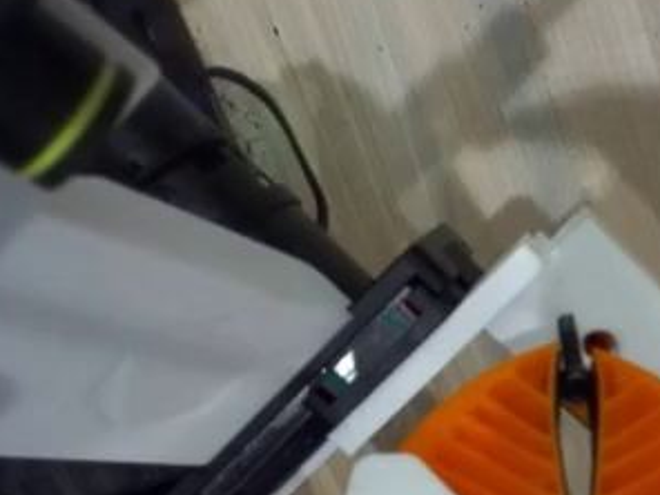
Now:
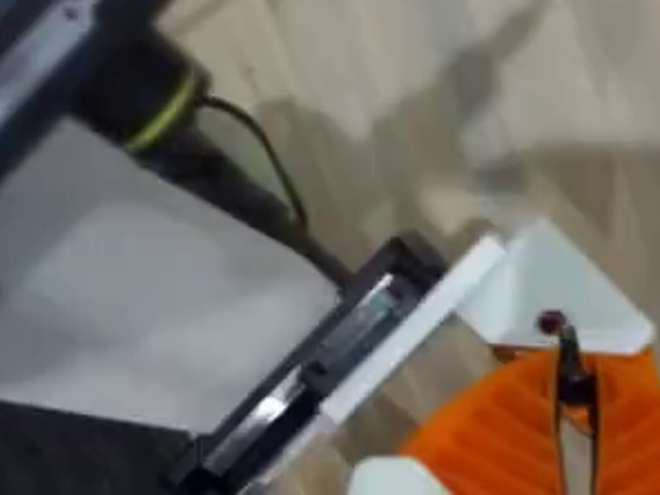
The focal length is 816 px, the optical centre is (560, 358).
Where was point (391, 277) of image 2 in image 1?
[409, 292]
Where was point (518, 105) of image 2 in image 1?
[567, 73]
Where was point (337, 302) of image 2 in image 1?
[348, 319]
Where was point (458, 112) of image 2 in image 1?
[500, 80]
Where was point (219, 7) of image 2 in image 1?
out of view
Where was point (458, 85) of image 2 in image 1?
[501, 49]
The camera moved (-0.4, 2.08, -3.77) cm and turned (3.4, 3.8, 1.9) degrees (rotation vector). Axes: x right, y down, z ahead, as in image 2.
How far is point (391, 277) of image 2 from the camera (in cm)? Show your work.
In image 1: (409, 292)
Lens distortion: small
Corrected for the turn = (409, 292) rotated by (-3.4, -3.8, -1.9) degrees = (351, 346)
Shift in y = 346 - 277 = 69 px
Pixels from centre = 346 - 358 = -12 px
Depth = (focal length · move down - pixels from centre · move ahead) / shift = (816 · 2.08 - (-12) · (-3.77)) / 69 = (1697.28 - 45.24) / 69 = 1652.04 / 69 = 23.9 cm
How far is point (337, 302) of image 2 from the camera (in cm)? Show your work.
In image 1: (348, 319)
Lens distortion: small
Corrected for the turn = (348, 319) rotated by (-3.4, -3.8, -1.9) degrees = (289, 375)
Shift in y = 375 - 302 = 73 px
Pixels from centre = 375 - 358 = 17 px
Depth = (focal length · move down - pixels from centre · move ahead) / shift = (816 · 2.08 - 17 · (-3.77)) / 73 = (1697.28 - (-64.09)) / 73 = 1761.37 / 73 = 24.1 cm
